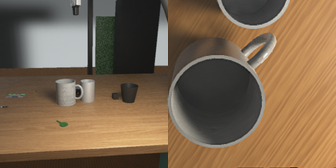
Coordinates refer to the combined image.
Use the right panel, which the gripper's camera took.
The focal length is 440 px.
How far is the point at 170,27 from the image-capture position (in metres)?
0.48

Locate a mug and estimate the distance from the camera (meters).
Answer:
(218, 91), 0.506 meters

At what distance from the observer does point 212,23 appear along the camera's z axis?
48.9 cm

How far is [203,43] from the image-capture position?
461 mm

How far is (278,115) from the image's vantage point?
52.7 cm

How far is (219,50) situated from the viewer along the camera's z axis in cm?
41.5
